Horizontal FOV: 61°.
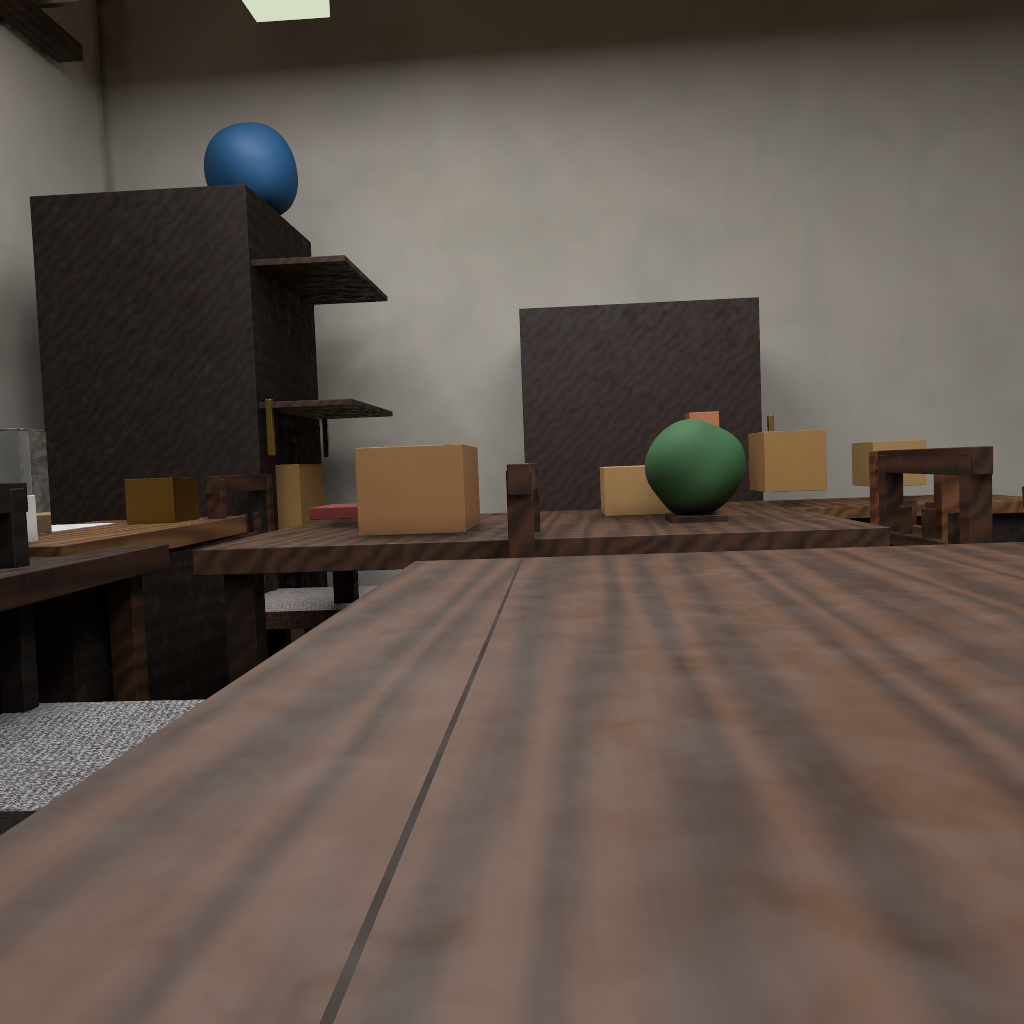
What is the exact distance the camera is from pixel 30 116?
3.203 metres

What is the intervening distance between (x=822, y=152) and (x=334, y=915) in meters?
3.903

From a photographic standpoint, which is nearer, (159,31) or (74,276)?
(74,276)

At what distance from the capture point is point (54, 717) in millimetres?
1407

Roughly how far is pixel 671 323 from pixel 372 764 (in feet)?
9.556

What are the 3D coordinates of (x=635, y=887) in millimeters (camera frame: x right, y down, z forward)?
(37, 111, 259)

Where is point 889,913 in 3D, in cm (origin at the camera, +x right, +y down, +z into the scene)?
(10.3, 11.0, 23.9)

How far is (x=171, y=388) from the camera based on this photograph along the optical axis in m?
2.785

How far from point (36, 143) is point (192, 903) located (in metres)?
3.717

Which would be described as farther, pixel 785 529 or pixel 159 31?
pixel 159 31

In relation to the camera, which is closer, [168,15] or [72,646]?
[72,646]

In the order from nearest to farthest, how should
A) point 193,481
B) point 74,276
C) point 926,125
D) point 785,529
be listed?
point 785,529 → point 193,481 → point 74,276 → point 926,125

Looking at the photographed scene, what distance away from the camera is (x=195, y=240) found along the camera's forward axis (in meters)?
2.754

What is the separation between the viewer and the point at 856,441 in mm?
3620

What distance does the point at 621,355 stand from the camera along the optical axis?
3128mm

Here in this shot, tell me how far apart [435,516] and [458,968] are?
1560mm

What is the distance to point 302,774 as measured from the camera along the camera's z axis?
0.368 m

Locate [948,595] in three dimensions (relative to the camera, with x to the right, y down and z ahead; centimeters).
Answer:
(37.8, 7.2, 75.8)

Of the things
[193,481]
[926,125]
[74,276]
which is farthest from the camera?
[926,125]

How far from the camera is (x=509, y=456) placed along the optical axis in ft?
12.156

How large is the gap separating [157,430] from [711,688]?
104.38 inches

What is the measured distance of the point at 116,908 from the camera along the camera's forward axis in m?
0.258

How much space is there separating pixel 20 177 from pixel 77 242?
622 mm
